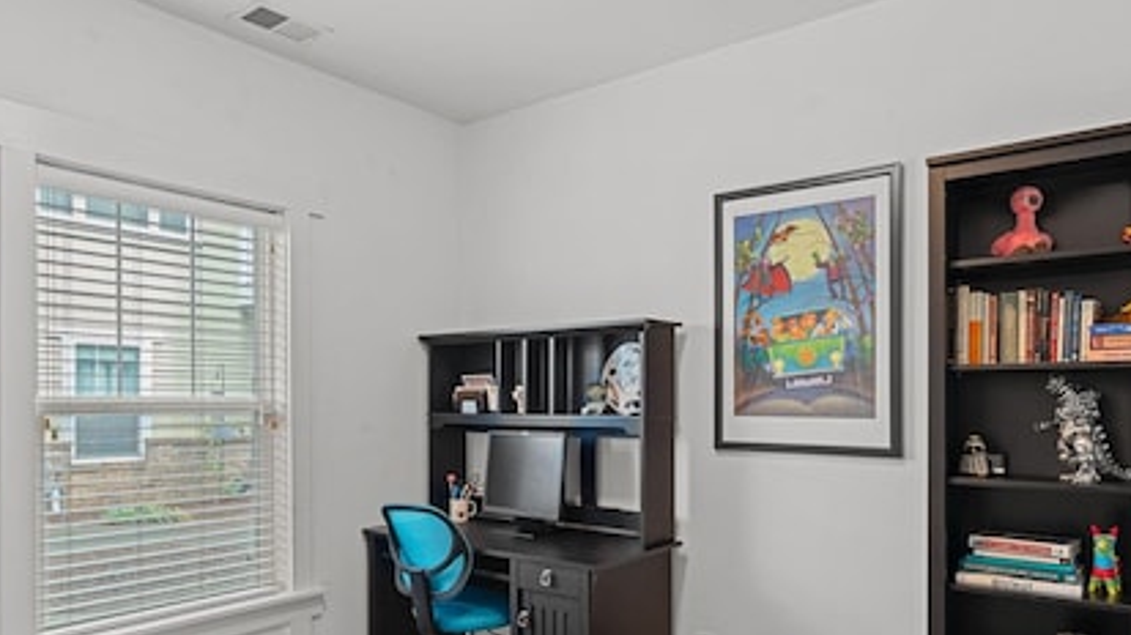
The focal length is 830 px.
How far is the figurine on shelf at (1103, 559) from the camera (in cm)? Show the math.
Edges: (1105, 526), (1105, 602)
Actual size ≈ 20.3 cm
Size in the image = 602 - 526 = 76 px
Depth = focal length · actual size / size in the image = 830 · 20.3 / 76 = 221.7 cm
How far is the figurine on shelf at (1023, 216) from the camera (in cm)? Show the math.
Edges: (1022, 185), (1022, 255)
Actual size ≈ 20.2 cm
Size in the image = 255 - 185 = 70 px
Depth = focal length · actual size / size in the image = 830 · 20.2 / 70 = 239.5 cm
